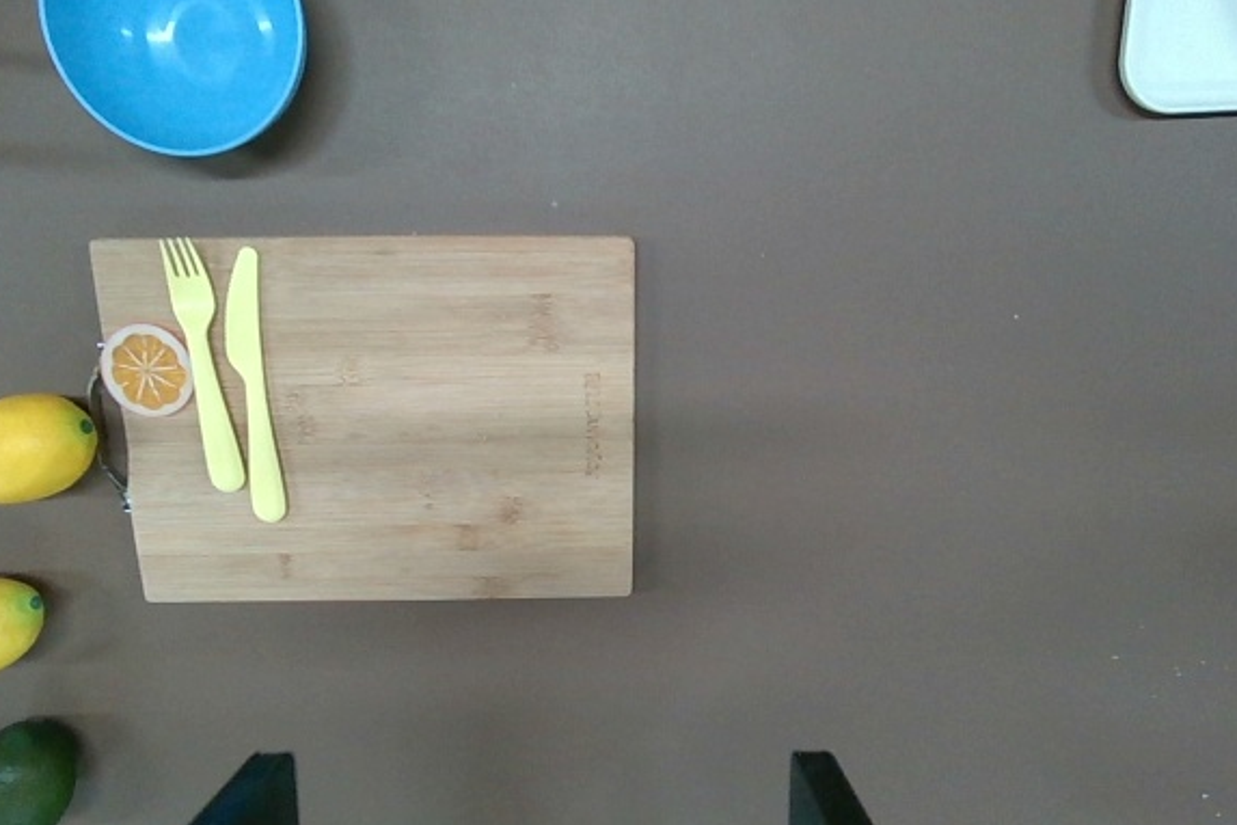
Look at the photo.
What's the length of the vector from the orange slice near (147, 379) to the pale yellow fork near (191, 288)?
Approximately 65 millimeters.

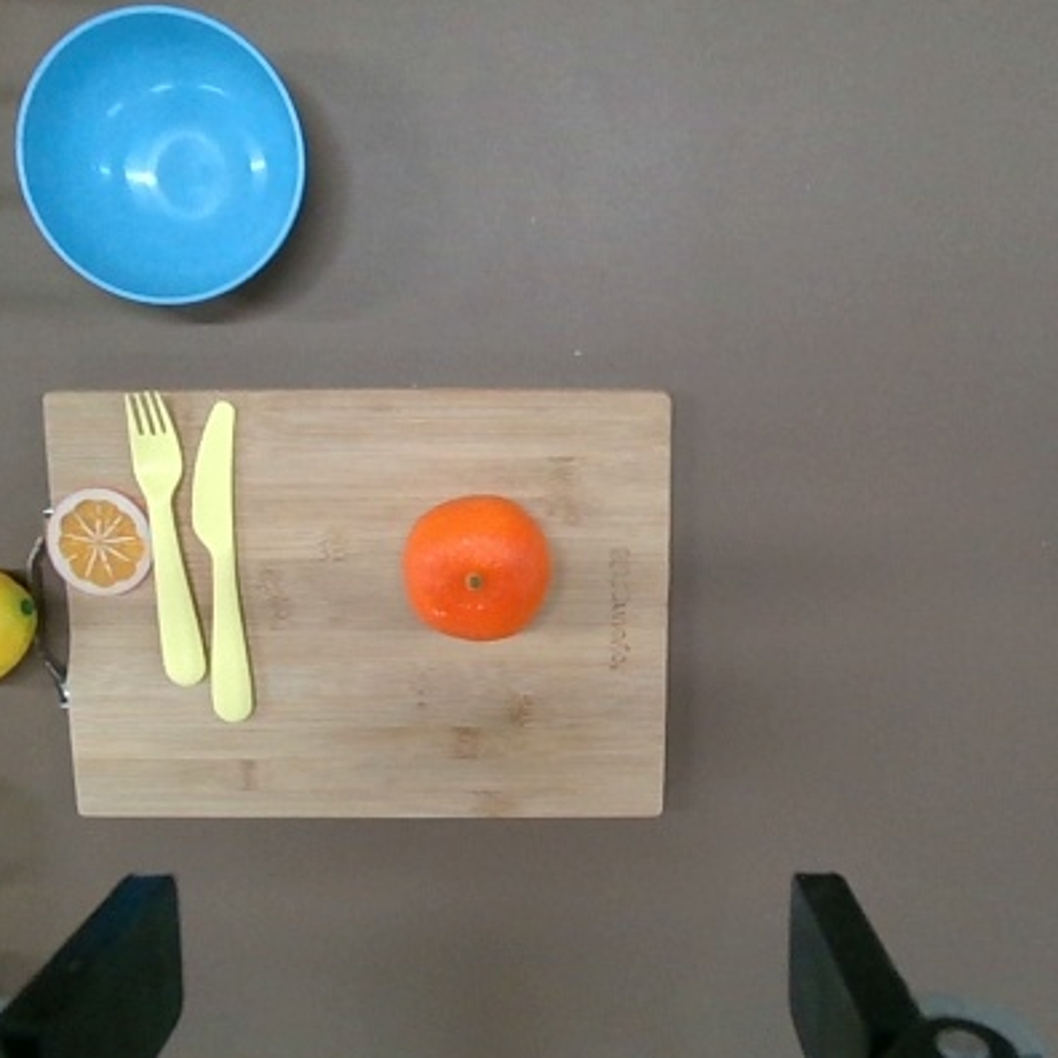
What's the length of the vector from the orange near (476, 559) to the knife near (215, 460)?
Approximately 155 millimeters.

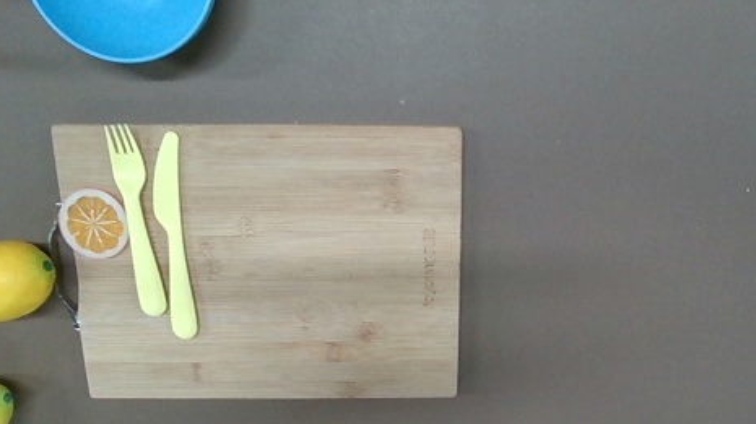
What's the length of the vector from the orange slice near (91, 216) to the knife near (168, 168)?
Approximately 77 millimeters.

